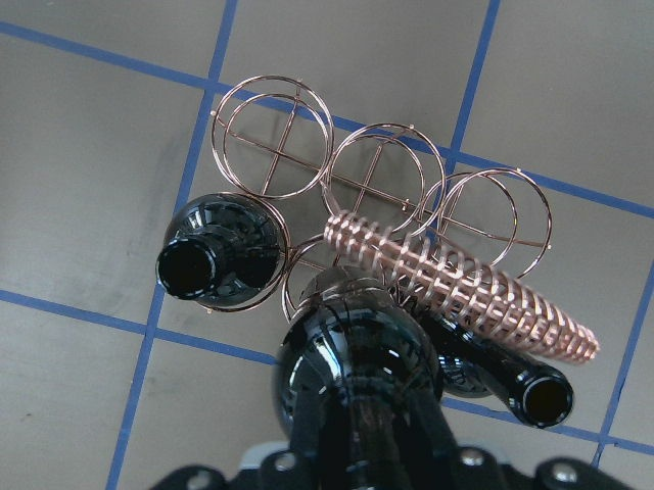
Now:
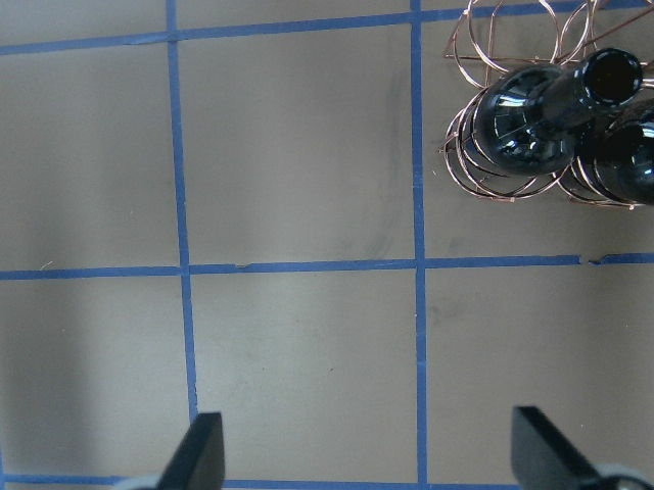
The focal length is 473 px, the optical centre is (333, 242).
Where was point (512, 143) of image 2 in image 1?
hidden
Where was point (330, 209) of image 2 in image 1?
[70, 249]
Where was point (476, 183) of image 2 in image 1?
hidden
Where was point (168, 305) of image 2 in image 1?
out of view
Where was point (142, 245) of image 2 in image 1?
out of view
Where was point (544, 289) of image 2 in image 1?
[264, 388]
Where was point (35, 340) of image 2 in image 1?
out of view
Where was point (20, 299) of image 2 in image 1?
out of view
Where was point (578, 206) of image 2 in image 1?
hidden
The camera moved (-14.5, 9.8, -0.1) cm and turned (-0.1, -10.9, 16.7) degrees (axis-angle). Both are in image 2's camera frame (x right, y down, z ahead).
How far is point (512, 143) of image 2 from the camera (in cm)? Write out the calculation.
In image 1: hidden, so can't triangulate
Depth ~ 29.6 cm
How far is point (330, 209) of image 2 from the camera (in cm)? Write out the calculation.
In image 1: (70, 249)
Lens distortion: small
With the camera's turn undone = (70, 249) rotated by (0.1, 10.9, -16.7) degrees = (188, 305)
Shift in x = 188 - 330 = -142 px
Pixels from centre = 188 - 333 = -145 px
Depth = (focal length * move right - pixels from centre * move ahead) / shift = (473 * (-14.5) - (-145) * (-0.1)) / (-142) = (-6858.5 - 14.5) / (-142) = -6873 / (-142) = 48.4 cm
